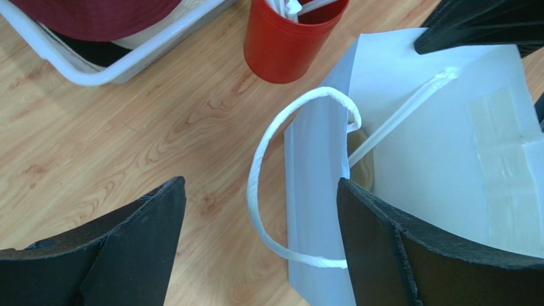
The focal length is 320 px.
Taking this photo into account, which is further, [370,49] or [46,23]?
[46,23]

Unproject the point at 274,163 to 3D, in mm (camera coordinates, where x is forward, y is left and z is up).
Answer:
(453, -4, -15)

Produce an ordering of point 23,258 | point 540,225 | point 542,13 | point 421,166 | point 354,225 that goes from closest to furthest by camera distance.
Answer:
point 23,258, point 354,225, point 542,13, point 540,225, point 421,166

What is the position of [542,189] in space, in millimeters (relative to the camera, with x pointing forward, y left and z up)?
(224, -187, -25)

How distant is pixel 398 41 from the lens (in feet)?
0.754

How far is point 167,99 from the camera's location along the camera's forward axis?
17.54 inches

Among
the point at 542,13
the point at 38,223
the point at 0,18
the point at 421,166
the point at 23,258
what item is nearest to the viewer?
the point at 23,258

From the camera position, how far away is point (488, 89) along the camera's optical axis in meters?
0.247

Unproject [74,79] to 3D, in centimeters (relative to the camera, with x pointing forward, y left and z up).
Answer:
(32.7, 20.8, 7.8)

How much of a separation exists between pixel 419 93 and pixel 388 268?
23.7 cm

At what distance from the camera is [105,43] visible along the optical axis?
405mm

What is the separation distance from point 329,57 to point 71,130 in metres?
0.387

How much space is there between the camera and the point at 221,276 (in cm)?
41.3

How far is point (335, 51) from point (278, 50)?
0.154 m

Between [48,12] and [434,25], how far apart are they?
375 millimetres

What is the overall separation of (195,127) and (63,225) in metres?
0.209

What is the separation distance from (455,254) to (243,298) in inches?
15.40

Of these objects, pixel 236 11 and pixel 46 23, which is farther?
pixel 236 11

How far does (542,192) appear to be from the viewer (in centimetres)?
22.4

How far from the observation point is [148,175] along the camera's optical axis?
0.422 metres

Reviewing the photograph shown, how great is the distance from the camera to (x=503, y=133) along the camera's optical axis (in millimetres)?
243

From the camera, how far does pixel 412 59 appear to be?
0.812 ft

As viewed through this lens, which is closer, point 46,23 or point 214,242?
point 46,23
